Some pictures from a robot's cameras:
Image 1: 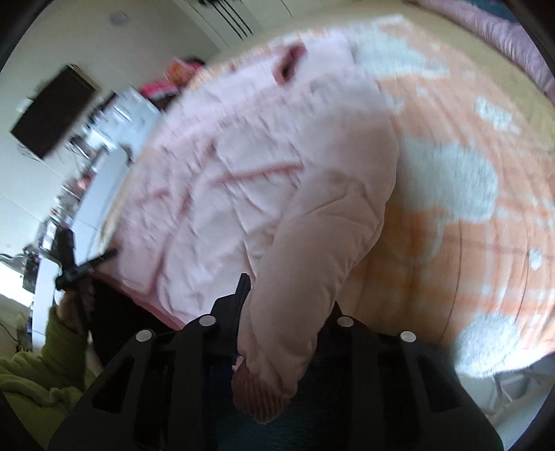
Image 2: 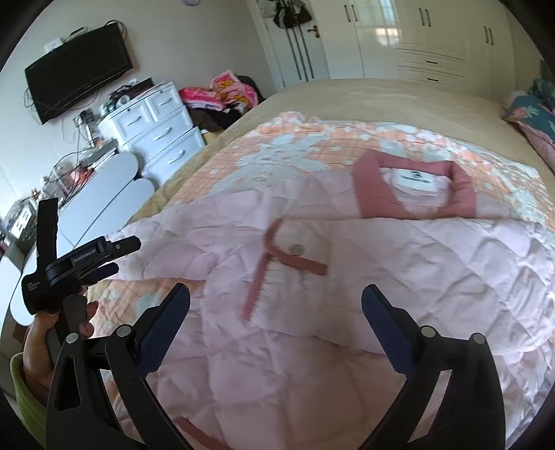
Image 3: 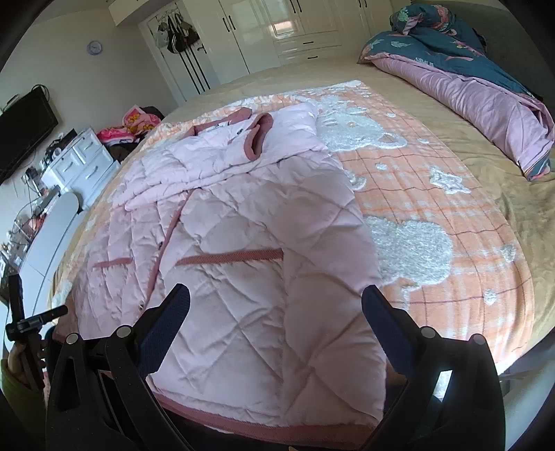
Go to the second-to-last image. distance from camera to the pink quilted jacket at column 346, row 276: 20.5 centimetres
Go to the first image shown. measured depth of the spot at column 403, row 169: 16.8 centimetres
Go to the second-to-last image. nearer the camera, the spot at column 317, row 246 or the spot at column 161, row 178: the spot at column 317, row 246
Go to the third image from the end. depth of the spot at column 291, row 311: 8.0 centimetres
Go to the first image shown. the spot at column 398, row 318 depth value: 12.2 centimetres
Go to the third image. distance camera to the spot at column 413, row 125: 35.2 centimetres
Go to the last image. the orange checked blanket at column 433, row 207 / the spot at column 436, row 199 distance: 1.8 centimetres
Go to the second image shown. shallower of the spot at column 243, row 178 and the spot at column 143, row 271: the spot at column 143, row 271
